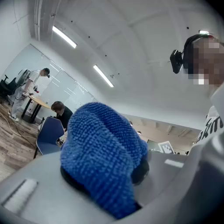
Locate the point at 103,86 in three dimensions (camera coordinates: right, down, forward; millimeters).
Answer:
(-487, -1615, 3962)

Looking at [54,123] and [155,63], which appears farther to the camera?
[155,63]

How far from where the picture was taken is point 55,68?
1.922 metres

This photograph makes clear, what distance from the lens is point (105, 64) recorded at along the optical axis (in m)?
2.767

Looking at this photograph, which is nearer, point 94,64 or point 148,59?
point 148,59

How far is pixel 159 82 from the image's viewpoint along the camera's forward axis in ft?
8.256

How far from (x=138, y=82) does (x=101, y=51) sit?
7.283ft

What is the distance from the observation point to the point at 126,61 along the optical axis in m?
2.355

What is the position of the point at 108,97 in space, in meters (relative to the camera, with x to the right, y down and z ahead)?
(-0.219, -1.019, 4.510)

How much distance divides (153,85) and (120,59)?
1.923m

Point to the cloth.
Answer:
(101, 162)

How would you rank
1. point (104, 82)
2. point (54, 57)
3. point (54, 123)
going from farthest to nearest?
point (104, 82)
point (54, 57)
point (54, 123)

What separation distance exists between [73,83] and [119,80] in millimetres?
2377

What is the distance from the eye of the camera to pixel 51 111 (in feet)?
7.059

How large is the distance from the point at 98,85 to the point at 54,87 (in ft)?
8.035

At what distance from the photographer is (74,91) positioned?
2822mm

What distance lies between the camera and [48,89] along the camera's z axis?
1.937 meters

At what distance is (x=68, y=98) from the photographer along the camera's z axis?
266.9cm
